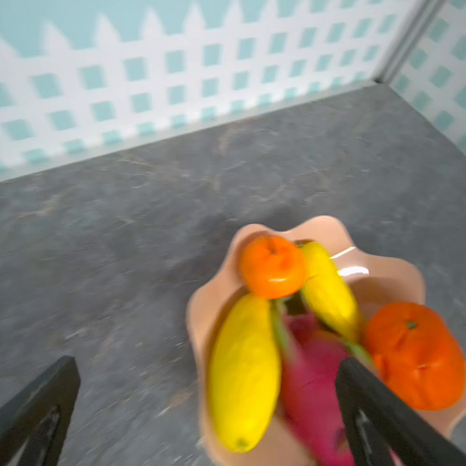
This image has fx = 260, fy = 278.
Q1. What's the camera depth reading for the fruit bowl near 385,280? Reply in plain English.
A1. The camera is 28.7 cm from the fruit bowl near 385,280.

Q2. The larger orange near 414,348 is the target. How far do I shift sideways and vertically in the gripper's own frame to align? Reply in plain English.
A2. The in-plane displacement from the gripper axis to the larger orange near 414,348 amounts to 16.7 cm to the right and 8.5 cm down.

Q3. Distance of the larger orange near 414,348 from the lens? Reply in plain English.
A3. 20.5 cm, roughly.

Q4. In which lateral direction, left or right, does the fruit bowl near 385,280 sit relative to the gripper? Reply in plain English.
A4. Easy: right.

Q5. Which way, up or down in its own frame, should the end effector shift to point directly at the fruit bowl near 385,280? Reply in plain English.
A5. In the gripper's frame, the vertical direction toward the fruit bowl near 385,280 is down.

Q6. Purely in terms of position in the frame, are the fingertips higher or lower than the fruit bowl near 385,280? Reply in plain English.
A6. The fingertips are lower in the frame.

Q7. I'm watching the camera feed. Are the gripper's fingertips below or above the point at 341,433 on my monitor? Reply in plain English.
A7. The gripper's fingertips appear above the point at 341,433 in the photo.

